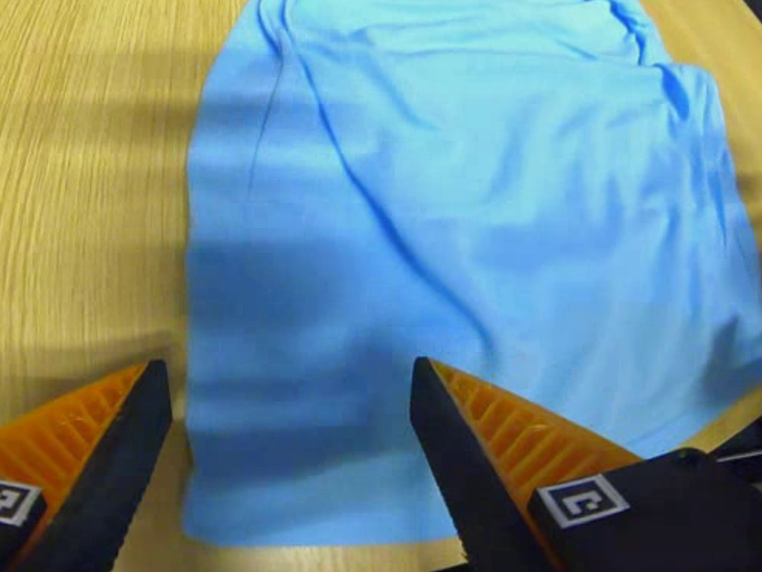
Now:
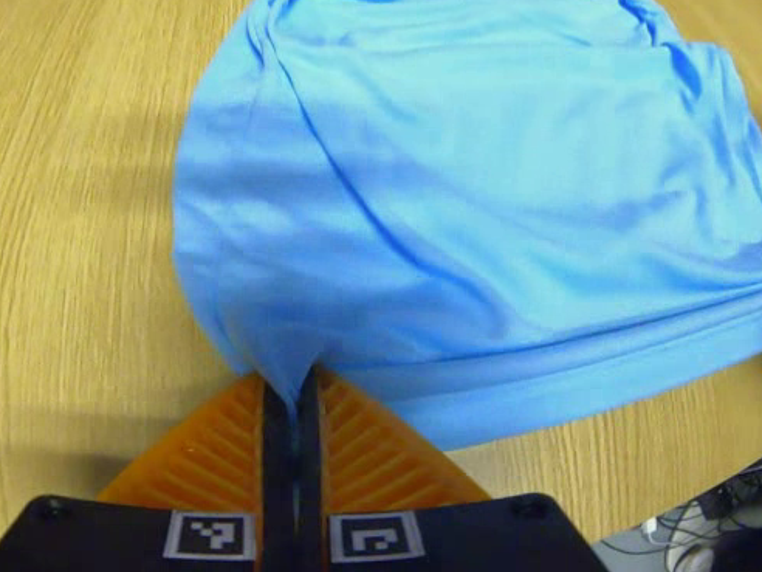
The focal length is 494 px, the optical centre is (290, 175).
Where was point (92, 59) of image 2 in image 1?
[87, 38]
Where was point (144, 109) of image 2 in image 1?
[152, 99]
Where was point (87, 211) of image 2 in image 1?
[98, 213]
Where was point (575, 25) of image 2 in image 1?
[572, 33]
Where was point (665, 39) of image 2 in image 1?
[655, 57]
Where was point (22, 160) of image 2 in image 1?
[17, 152]
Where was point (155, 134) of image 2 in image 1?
[166, 128]
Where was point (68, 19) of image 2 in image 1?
out of view
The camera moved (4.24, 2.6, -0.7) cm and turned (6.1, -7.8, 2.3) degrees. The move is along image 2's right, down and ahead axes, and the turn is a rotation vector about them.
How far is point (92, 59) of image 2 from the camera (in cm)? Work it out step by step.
Same point in image 1: (87, 38)
Lens distortion: too large to triangulate
Depth by eye ≈ 29.0 cm
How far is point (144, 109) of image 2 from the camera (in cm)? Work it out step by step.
Same point in image 1: (152, 99)
Lens distortion: too large to triangulate
Depth by eye ≈ 26.5 cm
